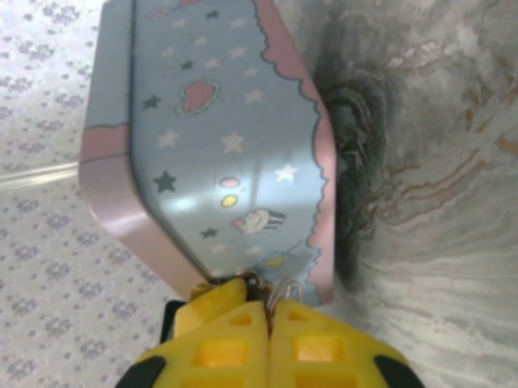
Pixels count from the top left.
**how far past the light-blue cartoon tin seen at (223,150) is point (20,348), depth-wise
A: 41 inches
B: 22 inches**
B: 22 inches

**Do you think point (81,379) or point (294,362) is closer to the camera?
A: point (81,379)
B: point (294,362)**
B: point (294,362)

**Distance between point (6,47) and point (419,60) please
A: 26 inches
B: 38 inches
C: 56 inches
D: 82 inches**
A: 26 inches

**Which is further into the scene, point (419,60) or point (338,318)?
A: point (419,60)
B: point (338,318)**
B: point (338,318)

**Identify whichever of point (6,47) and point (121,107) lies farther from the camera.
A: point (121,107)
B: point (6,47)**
B: point (6,47)

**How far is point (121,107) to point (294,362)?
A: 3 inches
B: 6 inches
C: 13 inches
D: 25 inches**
A: 3 inches

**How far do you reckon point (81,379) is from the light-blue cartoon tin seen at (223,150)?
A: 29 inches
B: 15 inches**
A: 29 inches

